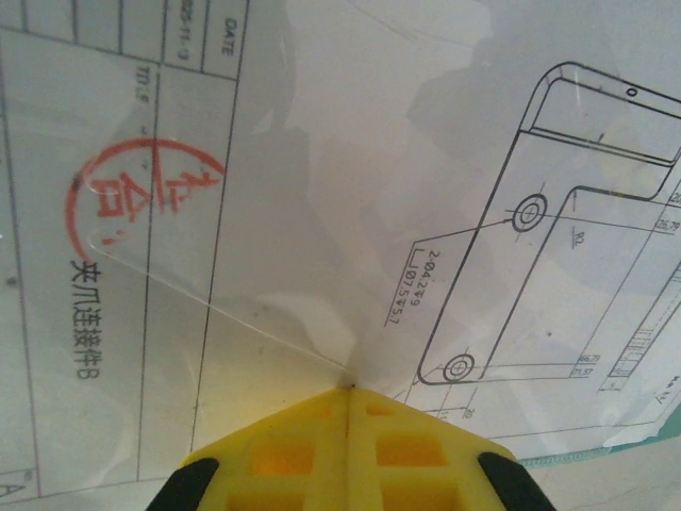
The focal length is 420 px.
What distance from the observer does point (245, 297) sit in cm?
7.2

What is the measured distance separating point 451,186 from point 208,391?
0.192 feet

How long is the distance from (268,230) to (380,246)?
2.0cm

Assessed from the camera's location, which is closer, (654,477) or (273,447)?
(273,447)

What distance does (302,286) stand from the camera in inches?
2.91

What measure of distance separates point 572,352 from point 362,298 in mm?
70

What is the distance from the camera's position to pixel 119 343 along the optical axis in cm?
6.9

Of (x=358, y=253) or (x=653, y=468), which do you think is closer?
(x=358, y=253)

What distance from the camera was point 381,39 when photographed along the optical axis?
0.061m

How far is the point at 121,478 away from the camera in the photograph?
8.2cm

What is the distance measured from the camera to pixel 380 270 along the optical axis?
0.254ft

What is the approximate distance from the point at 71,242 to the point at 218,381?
35 millimetres

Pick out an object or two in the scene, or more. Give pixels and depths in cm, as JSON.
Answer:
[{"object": "round red stamp", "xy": [138, 181], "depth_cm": 6.0}]

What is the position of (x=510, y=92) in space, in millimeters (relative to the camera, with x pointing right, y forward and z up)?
(29, 70, 28)

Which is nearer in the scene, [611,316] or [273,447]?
[273,447]

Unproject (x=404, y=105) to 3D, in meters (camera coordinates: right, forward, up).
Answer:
(0.010, 0.066, 0.023)

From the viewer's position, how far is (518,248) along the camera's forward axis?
8.7 cm

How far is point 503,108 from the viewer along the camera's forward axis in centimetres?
7.1
